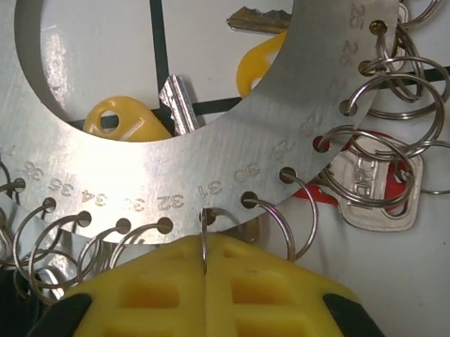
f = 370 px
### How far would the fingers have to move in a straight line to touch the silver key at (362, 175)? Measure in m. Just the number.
0.048

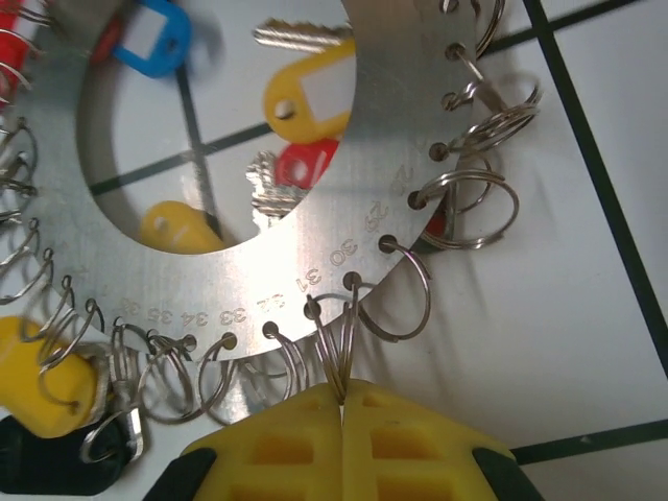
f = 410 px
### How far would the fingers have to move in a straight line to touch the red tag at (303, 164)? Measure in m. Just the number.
0.063

